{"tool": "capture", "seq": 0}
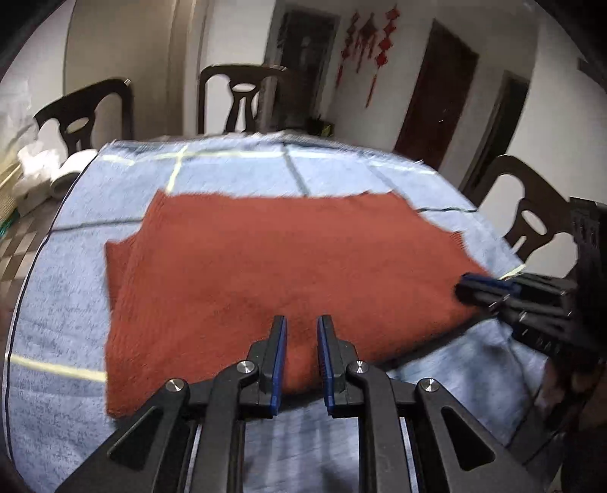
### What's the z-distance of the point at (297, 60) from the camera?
Estimated at 248.1 cm.

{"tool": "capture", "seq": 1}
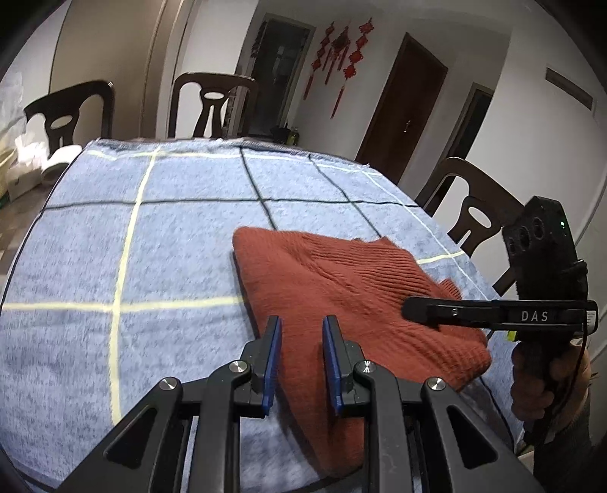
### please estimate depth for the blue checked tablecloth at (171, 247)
It's roughly 20.6 cm from the lens.

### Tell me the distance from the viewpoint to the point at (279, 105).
305.4 cm, roughly.

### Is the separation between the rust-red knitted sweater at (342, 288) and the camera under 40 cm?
Yes

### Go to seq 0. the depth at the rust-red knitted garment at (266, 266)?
It's about 16.8 cm away.

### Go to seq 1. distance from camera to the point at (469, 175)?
It's roughly 50.8 cm from the lens.

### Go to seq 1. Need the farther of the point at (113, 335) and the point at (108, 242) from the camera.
The point at (108, 242) is farther.

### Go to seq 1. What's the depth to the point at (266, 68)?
That's 256.7 cm.

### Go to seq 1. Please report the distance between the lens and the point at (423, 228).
The point at (423, 228) sits about 41.1 cm away.

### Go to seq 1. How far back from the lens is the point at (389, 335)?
The depth is 14.7 cm.

